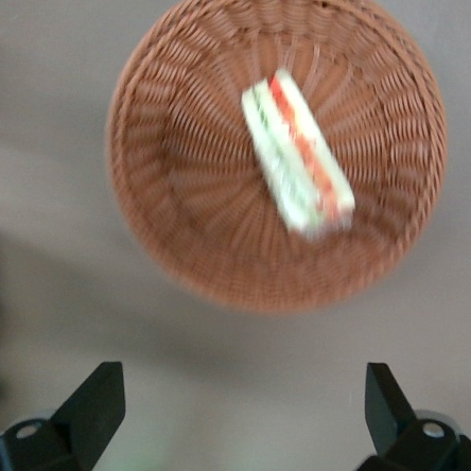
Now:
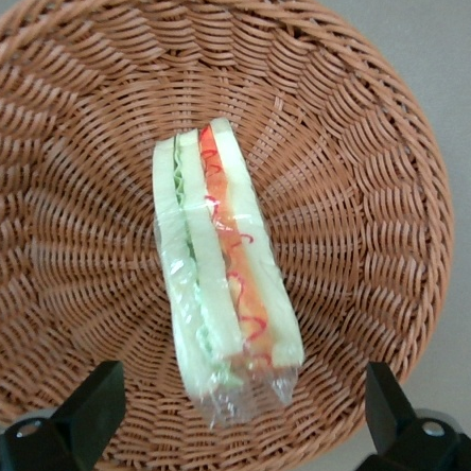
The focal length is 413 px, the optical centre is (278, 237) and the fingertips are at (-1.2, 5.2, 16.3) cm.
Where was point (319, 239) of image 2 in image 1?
[357, 140]
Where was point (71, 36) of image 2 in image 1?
[185, 34]
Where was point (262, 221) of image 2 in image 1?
[319, 132]
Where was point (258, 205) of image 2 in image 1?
[315, 122]
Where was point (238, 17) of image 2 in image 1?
[284, 1]
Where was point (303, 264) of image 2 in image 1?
[348, 159]
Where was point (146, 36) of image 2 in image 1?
[226, 24]
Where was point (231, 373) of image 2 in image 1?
[317, 214]
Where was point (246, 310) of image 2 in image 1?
[319, 181]
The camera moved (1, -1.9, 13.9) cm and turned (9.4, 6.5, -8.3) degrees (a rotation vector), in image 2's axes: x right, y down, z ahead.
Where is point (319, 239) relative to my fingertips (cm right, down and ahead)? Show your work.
Same point in image 1: (357, 140)
Lens distortion: small, but the parallax is too slight for a reliable depth
Depth by eye ≈ 26.7 cm
Right of the camera = (x − centre x) × depth / focal length = (319 − 278) × 26.7 / 413 = 2.7 cm
Down from the camera = (y − centre y) × depth / focal length = (239 − 237) × 26.7 / 413 = 0.1 cm
Offset = (right, down, depth) − fingertips = (2.7, 0.1, 26.7) − (-1.2, 5.2, 16.3) = (3.9, -5.1, 10.4) cm
Between the fingers? no
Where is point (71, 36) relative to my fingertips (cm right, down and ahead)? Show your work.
Same point in image 1: (185, 34)
Lens distortion: small
With the camera's turn undone = (185, 34) rotated by (-9.4, -6.5, 8.3) degrees = (167, 94)
Disparity in x = 167 − 71 = 96 px
Pixels from centre = 167 − 278 = -111 px
Depth = (focal length × move right − pixels from centre × move ahead) / disparity = (413 × 1 − (-111) × 13.9) / 96 = (413 − (-1542.9)) / 96 = 1955.9 / 96 = 20.4 cm
Right of the camera ≈ -10.4 cm
Down from the camera ≈ -10.0 cm
Offset = (right, down, depth) − fingertips = (-10.4, -10.0, 20.4) − (-1.2, 5.2, 16.3) = (-9.2, -15.2, 4.1) cm
Between the fingers? no
